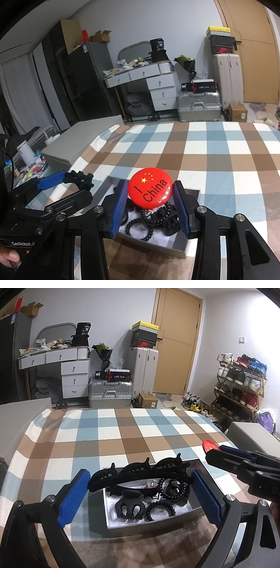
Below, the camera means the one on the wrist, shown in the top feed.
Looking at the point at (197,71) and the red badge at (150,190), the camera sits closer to the red badge at (150,190).
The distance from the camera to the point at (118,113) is 2.14 m.
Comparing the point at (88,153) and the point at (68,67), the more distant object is the point at (68,67).
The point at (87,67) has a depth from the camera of 1.69 m.
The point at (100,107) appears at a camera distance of 2.06 m.
